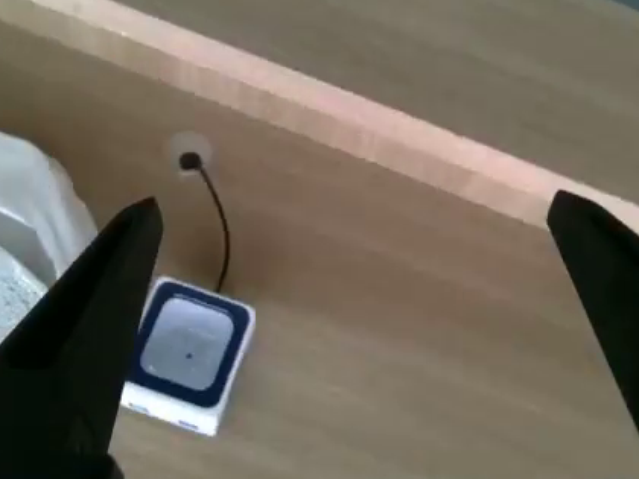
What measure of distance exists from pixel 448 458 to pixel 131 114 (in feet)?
1.699

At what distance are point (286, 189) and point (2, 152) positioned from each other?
289 millimetres

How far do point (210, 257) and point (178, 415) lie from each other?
166 mm

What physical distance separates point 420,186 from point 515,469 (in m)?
0.333

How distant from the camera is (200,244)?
0.536 m

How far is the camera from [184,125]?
59.3 centimetres

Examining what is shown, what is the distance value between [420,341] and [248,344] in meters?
0.188

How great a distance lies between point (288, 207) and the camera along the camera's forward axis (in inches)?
22.84

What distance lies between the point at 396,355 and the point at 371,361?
29 mm

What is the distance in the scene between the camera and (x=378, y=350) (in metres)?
0.531

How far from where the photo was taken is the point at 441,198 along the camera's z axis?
62.8cm

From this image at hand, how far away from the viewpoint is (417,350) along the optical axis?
21.32 inches

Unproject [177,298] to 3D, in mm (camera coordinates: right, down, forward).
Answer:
(-130, 54, 453)

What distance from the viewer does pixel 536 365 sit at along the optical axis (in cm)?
56.5

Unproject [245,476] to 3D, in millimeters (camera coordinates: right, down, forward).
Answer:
(-67, 217, 452)

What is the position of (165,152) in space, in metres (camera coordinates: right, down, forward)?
(-0.179, -0.101, 0.573)

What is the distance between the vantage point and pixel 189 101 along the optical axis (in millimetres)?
602

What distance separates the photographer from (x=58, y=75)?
1.924 feet
